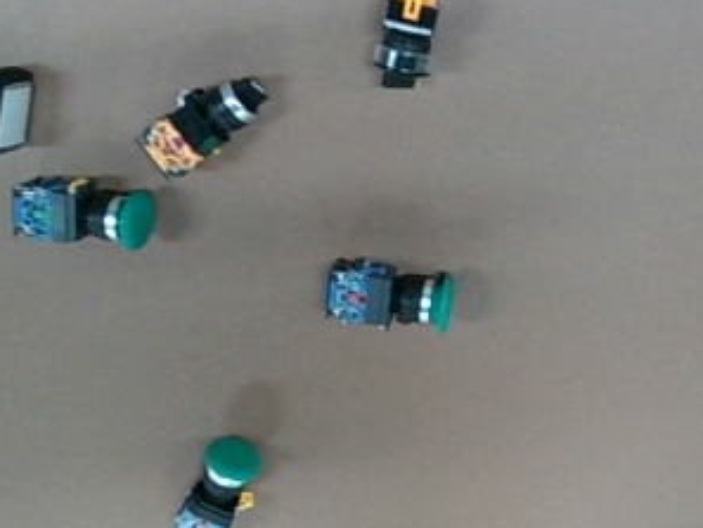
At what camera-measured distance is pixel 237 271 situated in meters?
0.62

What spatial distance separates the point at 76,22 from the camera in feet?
1.90

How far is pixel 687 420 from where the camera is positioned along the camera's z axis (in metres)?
0.61

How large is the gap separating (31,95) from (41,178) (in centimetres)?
5.2

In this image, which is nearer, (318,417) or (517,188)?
(517,188)

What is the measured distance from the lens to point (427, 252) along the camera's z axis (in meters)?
0.59

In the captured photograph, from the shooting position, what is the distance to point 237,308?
2.068 feet

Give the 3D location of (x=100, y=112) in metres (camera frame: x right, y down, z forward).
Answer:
(-0.154, -0.095, 0.596)

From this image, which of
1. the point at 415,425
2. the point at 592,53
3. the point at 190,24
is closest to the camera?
the point at 592,53

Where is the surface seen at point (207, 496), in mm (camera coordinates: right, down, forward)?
(-96, 159, 660)

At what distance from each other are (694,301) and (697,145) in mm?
106

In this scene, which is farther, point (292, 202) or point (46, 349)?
point (46, 349)

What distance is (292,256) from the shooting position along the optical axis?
0.61 meters

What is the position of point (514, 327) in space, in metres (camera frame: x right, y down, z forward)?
(0.109, 0.042, 0.604)

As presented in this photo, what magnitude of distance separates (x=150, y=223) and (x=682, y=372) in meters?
0.36

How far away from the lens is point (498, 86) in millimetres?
548

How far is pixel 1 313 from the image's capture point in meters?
0.66

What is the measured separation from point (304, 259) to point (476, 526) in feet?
0.77

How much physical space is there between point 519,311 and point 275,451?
0.20 metres

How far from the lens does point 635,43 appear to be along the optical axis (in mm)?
526

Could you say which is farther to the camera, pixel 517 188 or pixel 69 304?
pixel 69 304

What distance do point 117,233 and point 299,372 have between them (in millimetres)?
152

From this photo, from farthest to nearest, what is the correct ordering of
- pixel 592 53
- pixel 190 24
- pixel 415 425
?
pixel 415 425 → pixel 190 24 → pixel 592 53
